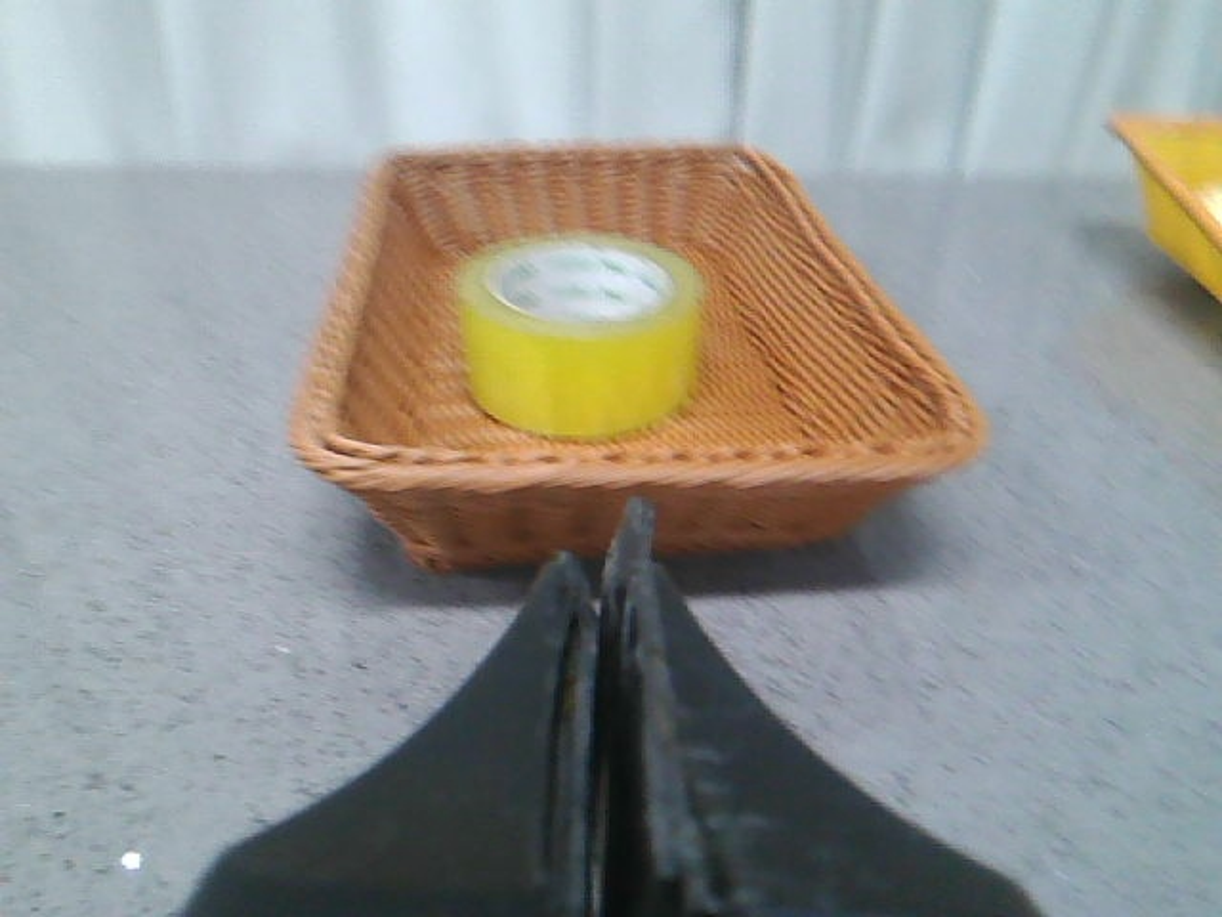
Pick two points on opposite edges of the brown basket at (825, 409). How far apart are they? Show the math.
True size ~ 24.1 cm
Edge pixels: (309, 370), (910, 328)
Size in the image = sqrt((910 - 309)**2 + (370 - 328)**2) = 602 px
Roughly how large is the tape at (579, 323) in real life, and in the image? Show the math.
True size ~ 10.2 cm
Edge pixels: (464, 337), (697, 337)
Size in the image = 697 - 464 = 233 px
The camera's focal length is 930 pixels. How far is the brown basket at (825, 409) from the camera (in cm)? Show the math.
Depth = focal length * true size / size in the image = 930 * 24.1 / 602 = 37.2 cm
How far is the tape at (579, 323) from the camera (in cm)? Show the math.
Depth = focal length * true size / size in the image = 930 * 10.2 / 233 = 40.7 cm
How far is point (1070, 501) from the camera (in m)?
0.404
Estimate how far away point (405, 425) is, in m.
0.404
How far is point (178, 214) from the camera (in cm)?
66.1
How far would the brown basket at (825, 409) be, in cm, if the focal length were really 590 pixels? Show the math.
Depth = focal length * true size / size in the image = 590 * 24.1 / 602 = 23.6 cm
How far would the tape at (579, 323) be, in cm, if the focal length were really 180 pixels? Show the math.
Depth = focal length * true size / size in the image = 180 * 10.2 / 233 = 7.9 cm
